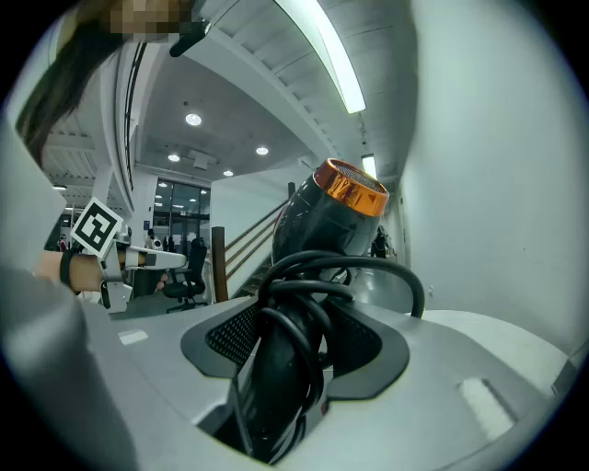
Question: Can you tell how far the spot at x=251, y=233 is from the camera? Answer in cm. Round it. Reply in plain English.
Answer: The depth of the spot at x=251, y=233 is 256cm.

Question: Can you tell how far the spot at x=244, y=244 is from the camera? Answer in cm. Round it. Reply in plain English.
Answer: The depth of the spot at x=244, y=244 is 239cm.

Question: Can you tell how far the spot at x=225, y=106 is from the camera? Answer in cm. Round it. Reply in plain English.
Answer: The depth of the spot at x=225, y=106 is 322cm.

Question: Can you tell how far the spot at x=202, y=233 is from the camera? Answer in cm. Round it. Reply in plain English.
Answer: The depth of the spot at x=202, y=233 is 682cm.

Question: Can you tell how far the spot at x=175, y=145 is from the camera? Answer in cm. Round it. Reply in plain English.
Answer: The depth of the spot at x=175, y=145 is 429cm.

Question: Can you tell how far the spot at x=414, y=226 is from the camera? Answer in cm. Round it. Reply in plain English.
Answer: The depth of the spot at x=414, y=226 is 187cm.

